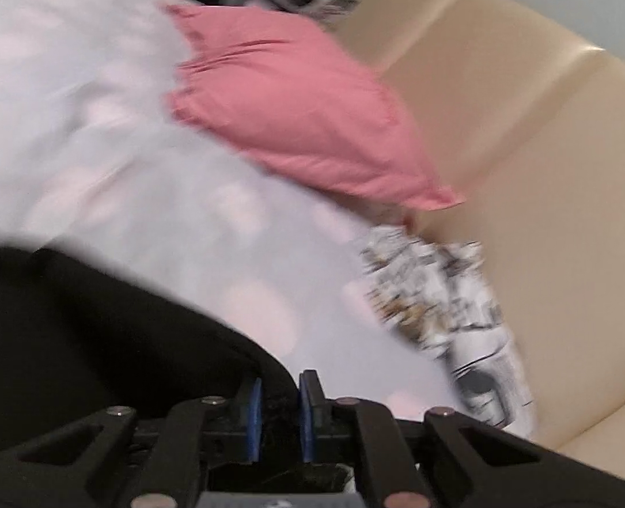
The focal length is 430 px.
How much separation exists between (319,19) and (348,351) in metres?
1.36

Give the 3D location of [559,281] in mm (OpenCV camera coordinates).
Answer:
(347, 34, 538)

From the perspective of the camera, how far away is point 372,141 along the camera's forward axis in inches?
23.37

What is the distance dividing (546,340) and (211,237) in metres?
0.46

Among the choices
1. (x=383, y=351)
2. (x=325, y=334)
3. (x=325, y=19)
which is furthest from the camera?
(x=325, y=19)

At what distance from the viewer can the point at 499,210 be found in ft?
2.15

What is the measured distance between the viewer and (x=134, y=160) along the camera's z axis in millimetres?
386

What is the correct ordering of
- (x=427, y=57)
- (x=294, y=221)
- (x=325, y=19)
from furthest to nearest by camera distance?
(x=325, y=19)
(x=427, y=57)
(x=294, y=221)

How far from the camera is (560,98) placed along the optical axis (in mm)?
617

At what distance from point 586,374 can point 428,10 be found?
931 mm

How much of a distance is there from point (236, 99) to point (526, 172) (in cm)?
46.1

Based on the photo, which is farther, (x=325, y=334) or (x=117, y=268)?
(x=325, y=334)

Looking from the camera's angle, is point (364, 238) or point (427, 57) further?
point (427, 57)

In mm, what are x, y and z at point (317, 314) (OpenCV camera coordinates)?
(5, 58, 414)

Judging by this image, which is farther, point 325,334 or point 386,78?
point 386,78

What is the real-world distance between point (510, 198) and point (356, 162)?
26.5 cm

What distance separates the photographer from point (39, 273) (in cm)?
22.6

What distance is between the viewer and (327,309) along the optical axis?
1.408 feet

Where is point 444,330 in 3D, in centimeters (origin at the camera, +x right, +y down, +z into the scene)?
(16.2, 9.1, 50.8)

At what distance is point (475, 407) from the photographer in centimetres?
45.8

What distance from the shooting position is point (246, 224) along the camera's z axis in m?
0.44

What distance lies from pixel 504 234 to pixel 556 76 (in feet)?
1.01

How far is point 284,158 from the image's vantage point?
56.5 centimetres
